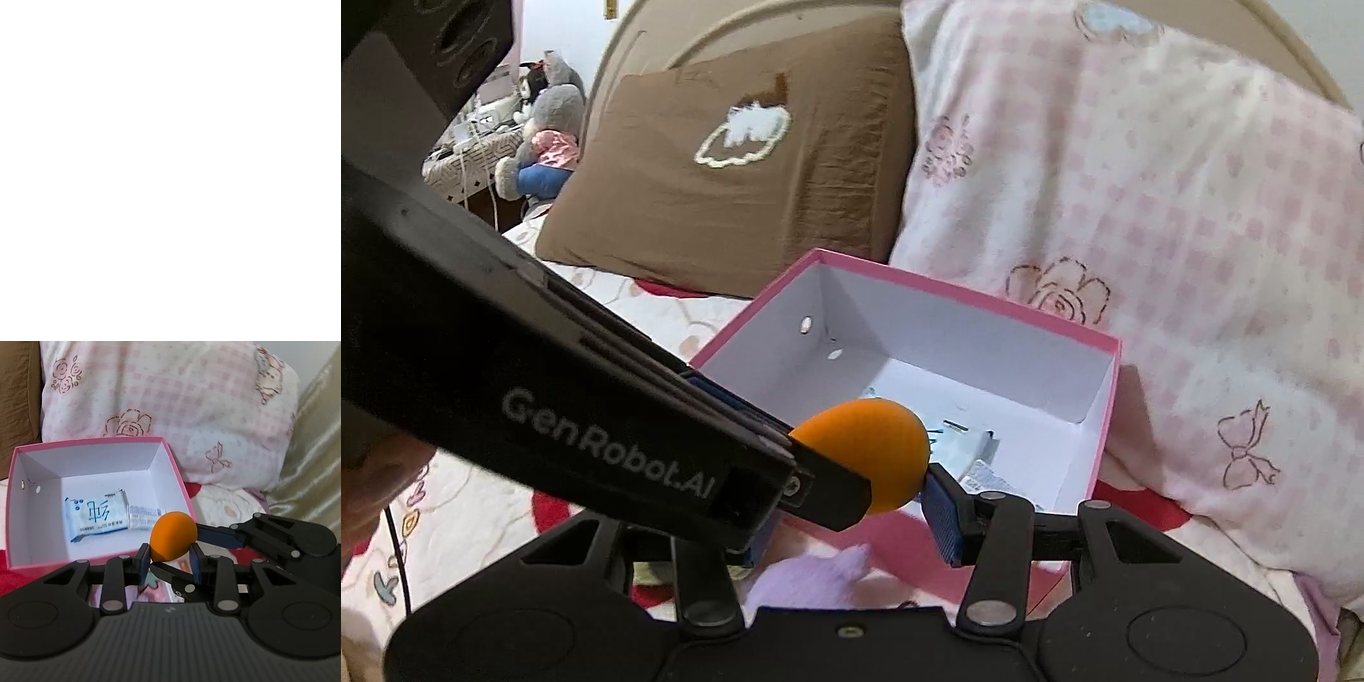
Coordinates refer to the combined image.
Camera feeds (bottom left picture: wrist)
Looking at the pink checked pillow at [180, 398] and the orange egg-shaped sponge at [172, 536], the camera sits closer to the orange egg-shaped sponge.
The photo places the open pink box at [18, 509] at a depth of 10 inches.
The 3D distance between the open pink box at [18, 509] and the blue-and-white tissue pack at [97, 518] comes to 6 inches.
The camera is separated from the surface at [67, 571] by 3 inches.
